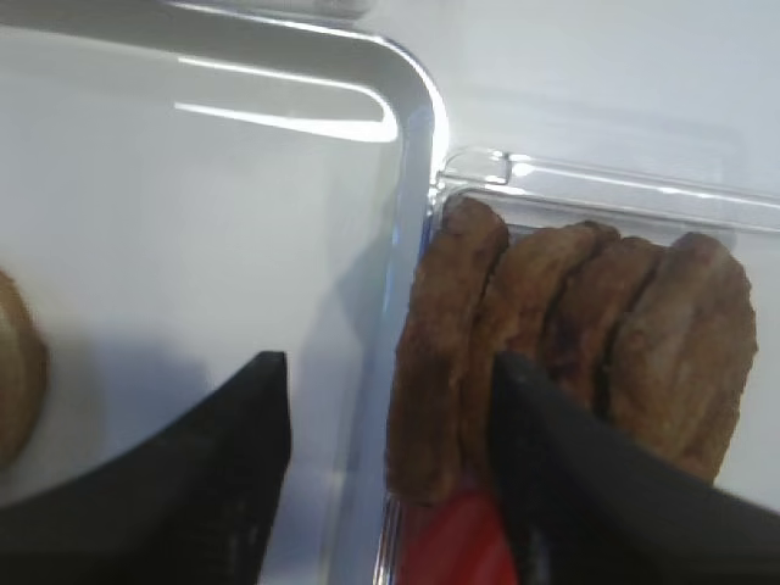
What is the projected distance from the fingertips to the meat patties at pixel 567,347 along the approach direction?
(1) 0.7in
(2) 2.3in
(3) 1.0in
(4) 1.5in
4
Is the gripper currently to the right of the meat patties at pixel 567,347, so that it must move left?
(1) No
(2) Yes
1
